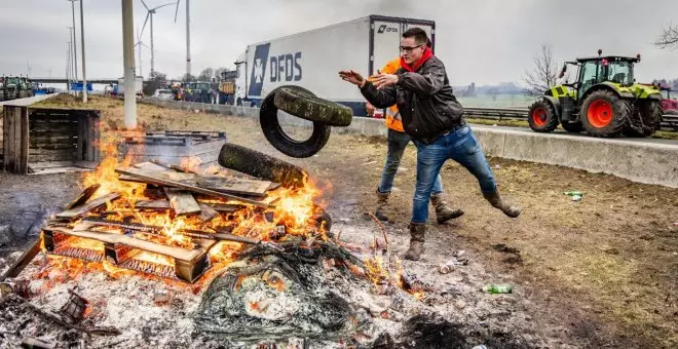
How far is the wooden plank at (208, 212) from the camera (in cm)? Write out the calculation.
Opposite edges: (199, 214), (218, 214)
Real size ≈ 18.3 cm
Size in pixels = 218 − 199 = 19 px
Focal length ≈ 460 px
Depth = focal length × real size / size in pixels = 460 × 18.3 / 19 = 443.1 cm
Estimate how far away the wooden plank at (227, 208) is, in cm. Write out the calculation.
Opposite edges: (210, 205), (245, 207)
Real size ≈ 35.8 cm
Size in pixels = √((245 − 210)² + (207 − 205)²) = 35 px
Depth = focal length × real size / size in pixels = 460 × 35.8 / 35 = 470.5 cm
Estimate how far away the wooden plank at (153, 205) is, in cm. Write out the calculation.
Opposite edges: (135, 204), (170, 204)
Real size ≈ 34.5 cm
Size in pixels = 170 − 135 = 35 px
Depth = focal length × real size / size in pixels = 460 × 34.5 / 35 = 453.4 cm
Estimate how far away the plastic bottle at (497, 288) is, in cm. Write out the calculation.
Opposite edges: (483, 289), (512, 289)
Real size ≈ 26.7 cm
Size in pixels = 512 − 483 = 29 px
Depth = focal length × real size / size in pixels = 460 × 26.7 / 29 = 423.5 cm
